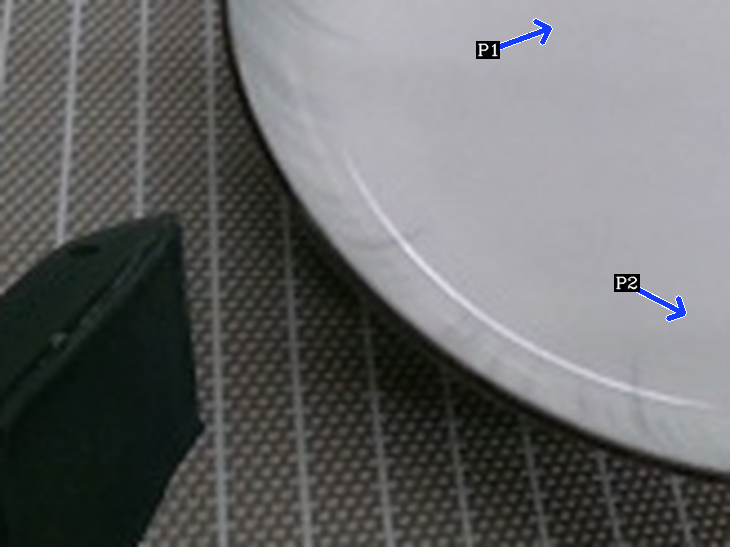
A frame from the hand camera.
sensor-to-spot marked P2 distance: 18.1 cm
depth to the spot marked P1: 21.0 cm
